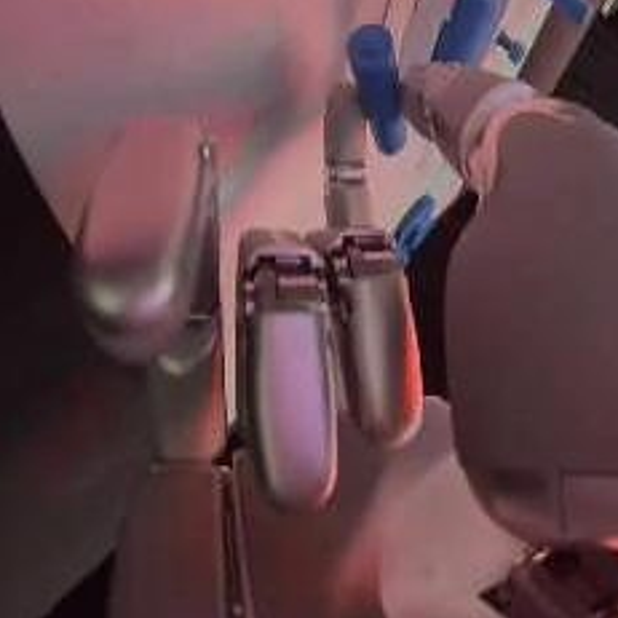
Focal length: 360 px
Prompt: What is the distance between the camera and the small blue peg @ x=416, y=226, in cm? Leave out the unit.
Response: 33.6

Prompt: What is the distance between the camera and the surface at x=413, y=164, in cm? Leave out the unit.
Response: 25.4

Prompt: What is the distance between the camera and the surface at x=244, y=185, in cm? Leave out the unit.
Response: 14.2

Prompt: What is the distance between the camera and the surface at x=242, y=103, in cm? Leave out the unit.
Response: 11.2

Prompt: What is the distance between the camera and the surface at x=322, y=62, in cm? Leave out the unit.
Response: 12.1

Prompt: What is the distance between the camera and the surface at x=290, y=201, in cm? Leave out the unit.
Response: 17.2

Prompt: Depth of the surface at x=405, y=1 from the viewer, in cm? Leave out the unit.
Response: 10.5

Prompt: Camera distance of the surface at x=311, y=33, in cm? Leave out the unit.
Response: 10.7

